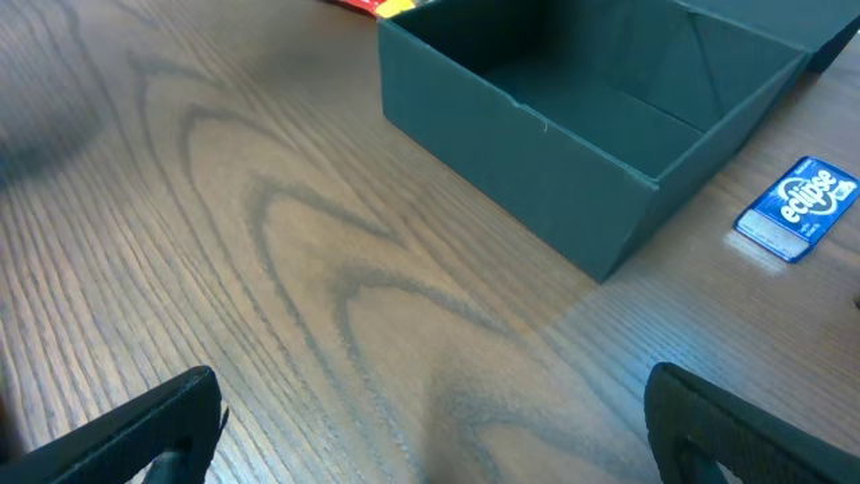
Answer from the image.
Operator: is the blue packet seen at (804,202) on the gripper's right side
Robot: Yes
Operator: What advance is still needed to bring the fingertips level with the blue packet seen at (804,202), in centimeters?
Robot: 18.0 cm
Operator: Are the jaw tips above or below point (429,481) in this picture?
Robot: Above
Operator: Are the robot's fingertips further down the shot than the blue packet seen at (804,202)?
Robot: Yes
